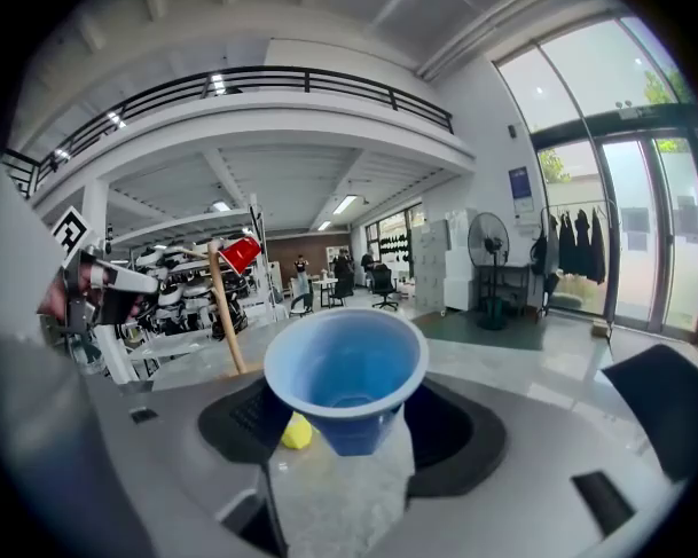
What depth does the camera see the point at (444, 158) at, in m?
Approximately 2.082 metres

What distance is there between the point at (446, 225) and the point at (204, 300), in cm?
Approximately 361.6 centimetres

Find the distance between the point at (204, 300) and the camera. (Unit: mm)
Approximately 1327 millimetres

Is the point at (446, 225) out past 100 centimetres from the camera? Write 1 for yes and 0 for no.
1

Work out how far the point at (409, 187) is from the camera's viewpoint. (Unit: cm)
Approximately 381.7 centimetres

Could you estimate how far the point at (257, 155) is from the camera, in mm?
Approximately 1996 millimetres

